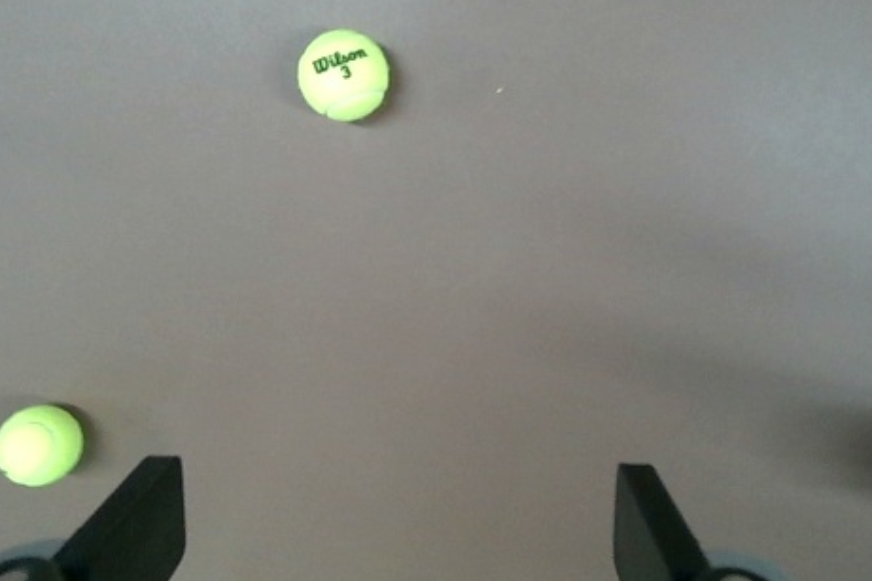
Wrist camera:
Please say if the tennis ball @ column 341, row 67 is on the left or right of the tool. left
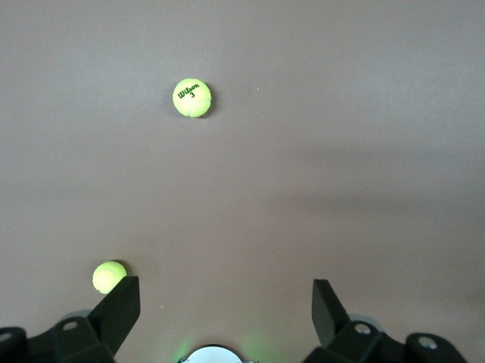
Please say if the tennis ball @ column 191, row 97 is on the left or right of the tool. left
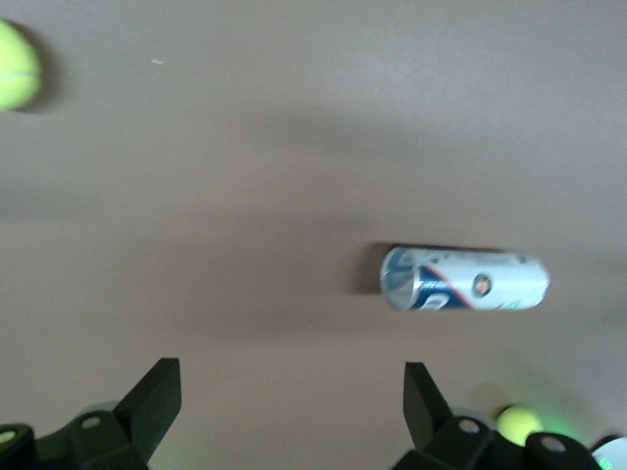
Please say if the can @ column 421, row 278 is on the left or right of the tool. right
